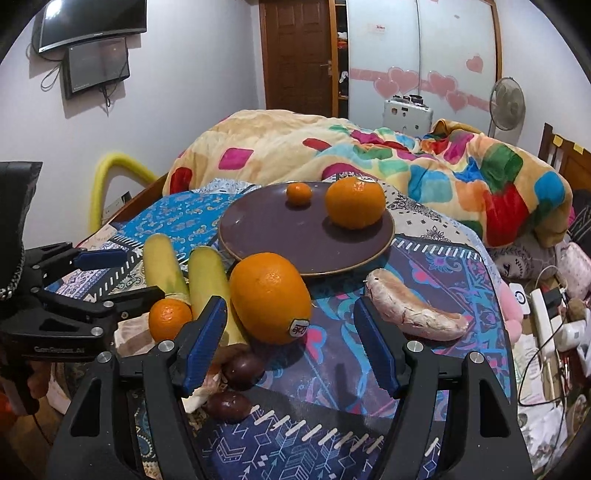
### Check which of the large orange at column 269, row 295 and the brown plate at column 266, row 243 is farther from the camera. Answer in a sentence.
Depth comparison of the large orange at column 269, row 295 and the brown plate at column 266, row 243: the farther is the brown plate.

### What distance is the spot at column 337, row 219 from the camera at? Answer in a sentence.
Looking through the camera, the spot at column 337, row 219 is about 23.6 centimeters away.

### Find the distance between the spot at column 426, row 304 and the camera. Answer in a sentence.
In camera coordinates, the spot at column 426, row 304 has a depth of 15.2 centimeters.

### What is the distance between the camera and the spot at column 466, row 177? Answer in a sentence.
The scene depth at the spot at column 466, row 177 is 48.5 centimeters.

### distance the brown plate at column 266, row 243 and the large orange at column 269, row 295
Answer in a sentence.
From the brown plate at column 266, row 243 to the large orange at column 269, row 295 it is 11.8 centimeters.

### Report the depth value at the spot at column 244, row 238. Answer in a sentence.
Measured from the camera, the spot at column 244, row 238 is 24.0 centimeters away.

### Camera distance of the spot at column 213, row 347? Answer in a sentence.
In this image, the depth of the spot at column 213, row 347 is roughly 8.8 centimeters.

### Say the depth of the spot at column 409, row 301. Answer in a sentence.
The camera sees the spot at column 409, row 301 at a depth of 15.0 centimeters.

